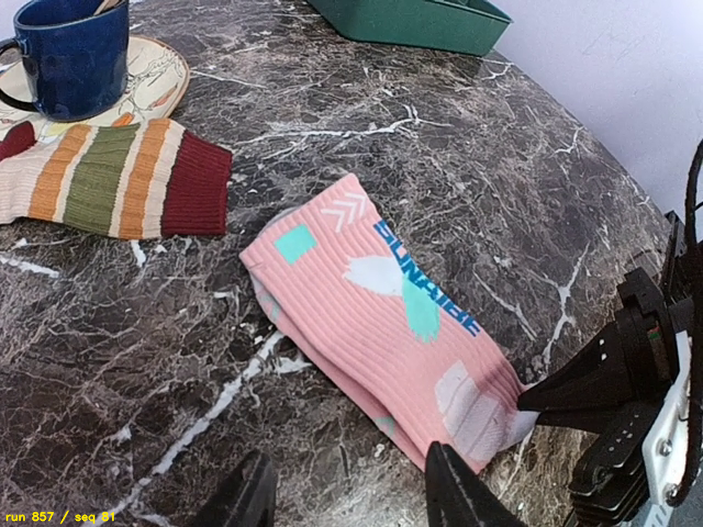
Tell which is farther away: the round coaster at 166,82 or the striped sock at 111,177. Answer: The round coaster.
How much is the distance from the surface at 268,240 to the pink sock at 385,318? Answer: Approximately 76 millimetres.
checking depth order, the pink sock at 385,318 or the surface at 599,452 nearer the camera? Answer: The surface at 599,452.
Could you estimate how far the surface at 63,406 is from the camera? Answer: Approximately 146 millimetres.
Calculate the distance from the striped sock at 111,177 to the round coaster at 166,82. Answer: Approximately 120 millimetres.
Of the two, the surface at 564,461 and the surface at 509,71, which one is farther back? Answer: The surface at 509,71.
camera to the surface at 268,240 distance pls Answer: Approximately 197 millimetres.
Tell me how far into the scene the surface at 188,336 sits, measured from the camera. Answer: Approximately 188 millimetres.
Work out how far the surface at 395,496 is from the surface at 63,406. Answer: Approximately 180 millimetres.
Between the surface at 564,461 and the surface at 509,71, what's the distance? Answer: Approximately 590 millimetres.
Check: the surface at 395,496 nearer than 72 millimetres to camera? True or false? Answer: False.
